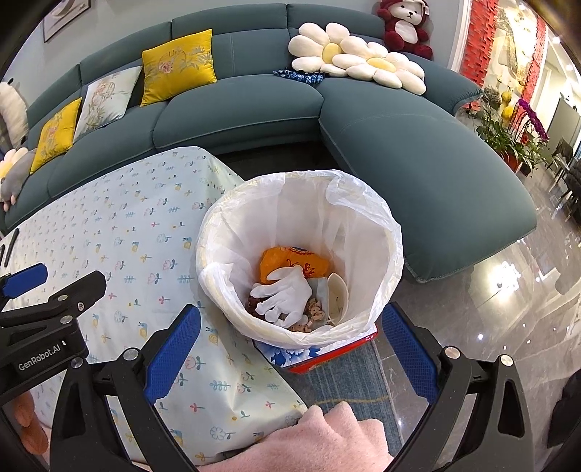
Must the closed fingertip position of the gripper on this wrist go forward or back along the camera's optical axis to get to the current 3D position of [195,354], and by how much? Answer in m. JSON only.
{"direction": "forward", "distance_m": 0.080}

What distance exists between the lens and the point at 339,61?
0.91 m

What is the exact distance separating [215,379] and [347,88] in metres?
1.05

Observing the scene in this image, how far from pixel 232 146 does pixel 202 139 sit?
14.4 centimetres

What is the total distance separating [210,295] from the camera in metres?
0.23

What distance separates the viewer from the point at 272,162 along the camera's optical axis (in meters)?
1.10

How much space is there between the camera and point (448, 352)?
0.06 metres

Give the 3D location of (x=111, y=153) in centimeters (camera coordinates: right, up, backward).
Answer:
(-75.0, 37.9, -65.6)

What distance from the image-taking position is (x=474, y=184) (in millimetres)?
448

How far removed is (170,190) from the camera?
0.36 m

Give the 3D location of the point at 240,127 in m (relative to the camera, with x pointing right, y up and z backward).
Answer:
(-0.194, 0.445, -0.763)

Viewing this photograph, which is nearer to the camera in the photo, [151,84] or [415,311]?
[415,311]

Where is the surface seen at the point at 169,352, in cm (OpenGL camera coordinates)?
(-4.6, -4.1, -6.9)

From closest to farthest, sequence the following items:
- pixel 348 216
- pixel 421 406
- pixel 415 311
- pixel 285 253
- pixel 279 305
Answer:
pixel 348 216, pixel 279 305, pixel 285 253, pixel 421 406, pixel 415 311

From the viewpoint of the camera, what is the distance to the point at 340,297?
387 millimetres

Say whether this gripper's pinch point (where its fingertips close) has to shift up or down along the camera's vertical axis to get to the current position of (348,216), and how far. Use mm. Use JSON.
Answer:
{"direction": "up", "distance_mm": 77}

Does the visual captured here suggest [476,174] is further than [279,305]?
Yes

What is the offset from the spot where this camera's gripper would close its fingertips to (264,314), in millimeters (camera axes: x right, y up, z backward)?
(-51, -91, -261)

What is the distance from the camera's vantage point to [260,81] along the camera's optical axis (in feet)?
2.67

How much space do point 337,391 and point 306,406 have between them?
35.6 cm

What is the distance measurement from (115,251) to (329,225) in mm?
367

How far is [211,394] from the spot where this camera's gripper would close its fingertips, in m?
0.16

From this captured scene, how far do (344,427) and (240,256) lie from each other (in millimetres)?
301

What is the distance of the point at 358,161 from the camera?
23.02 inches

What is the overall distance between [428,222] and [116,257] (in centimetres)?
58.7

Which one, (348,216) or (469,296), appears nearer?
(348,216)

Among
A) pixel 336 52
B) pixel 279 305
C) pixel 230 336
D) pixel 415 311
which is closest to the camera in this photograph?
pixel 230 336
